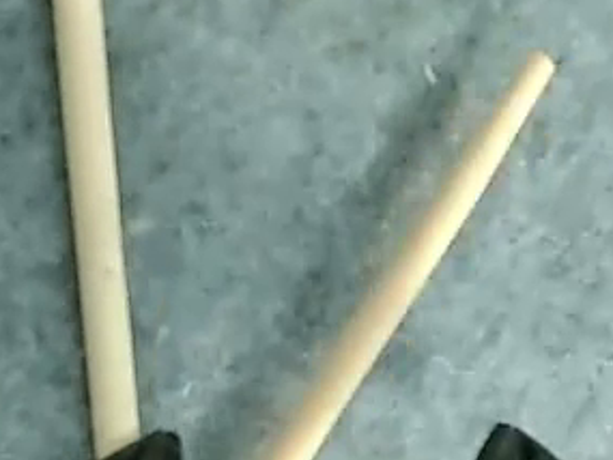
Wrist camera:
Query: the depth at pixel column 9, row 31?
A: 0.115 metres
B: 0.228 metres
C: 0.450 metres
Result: A: 0.115 metres
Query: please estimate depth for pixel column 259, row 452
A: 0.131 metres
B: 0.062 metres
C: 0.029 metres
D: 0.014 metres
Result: A: 0.131 metres
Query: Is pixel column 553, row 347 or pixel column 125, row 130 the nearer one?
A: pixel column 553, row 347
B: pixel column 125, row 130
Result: B: pixel column 125, row 130
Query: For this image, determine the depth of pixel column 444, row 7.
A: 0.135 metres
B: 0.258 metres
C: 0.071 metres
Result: A: 0.135 metres
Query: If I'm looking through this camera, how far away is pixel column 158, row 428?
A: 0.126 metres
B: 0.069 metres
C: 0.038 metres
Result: A: 0.126 metres
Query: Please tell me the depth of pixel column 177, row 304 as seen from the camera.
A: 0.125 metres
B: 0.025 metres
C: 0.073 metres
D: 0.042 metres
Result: A: 0.125 metres
